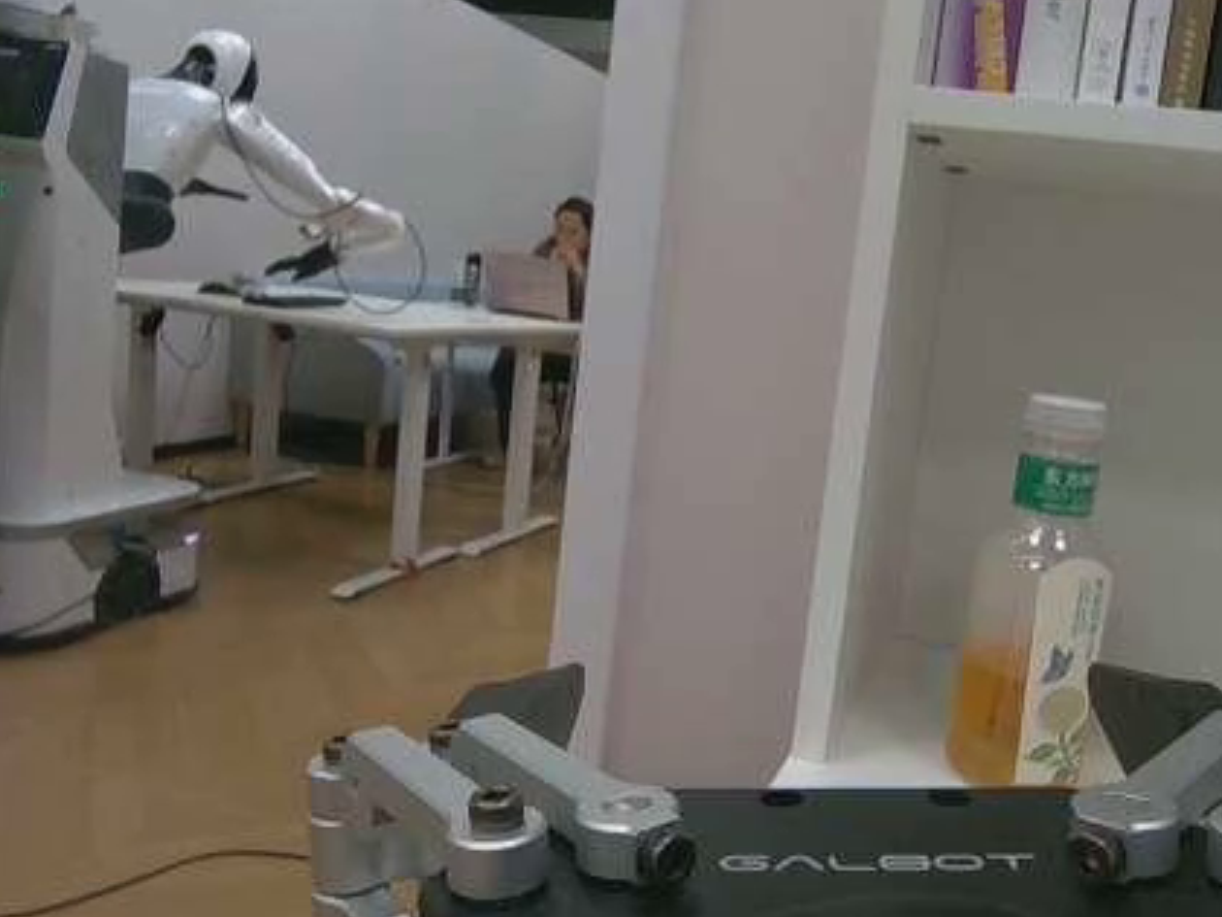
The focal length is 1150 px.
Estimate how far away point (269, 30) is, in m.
4.538
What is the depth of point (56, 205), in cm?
233.6
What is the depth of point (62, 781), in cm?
194.5
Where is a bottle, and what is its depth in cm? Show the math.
Location: (1025, 729)
Edge pixels: (974, 593), (1111, 589)
Size in the image = √((1111 − 974)² + (593 − 589)²) = 137 px
Real size ≈ 6.8 cm
Distance = focal length × real size / size in the image = 1150 × 6.8 / 137 = 57.1 cm
